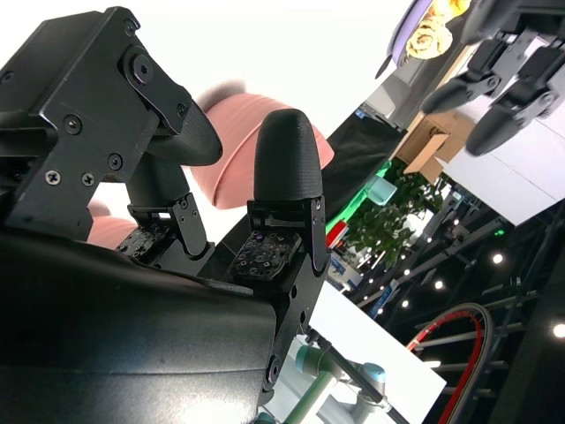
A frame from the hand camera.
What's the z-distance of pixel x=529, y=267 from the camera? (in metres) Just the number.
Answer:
4.007
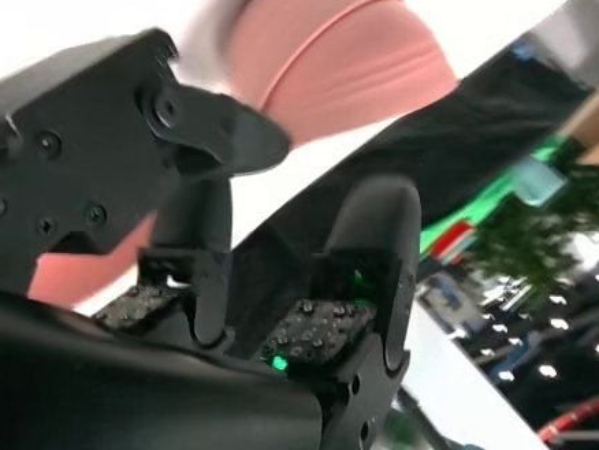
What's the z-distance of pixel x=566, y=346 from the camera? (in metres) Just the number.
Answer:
4.927
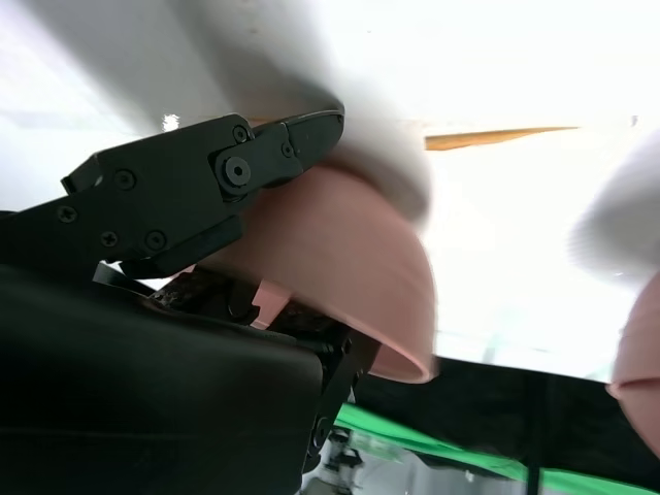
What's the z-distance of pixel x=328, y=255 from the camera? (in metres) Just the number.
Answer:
0.113
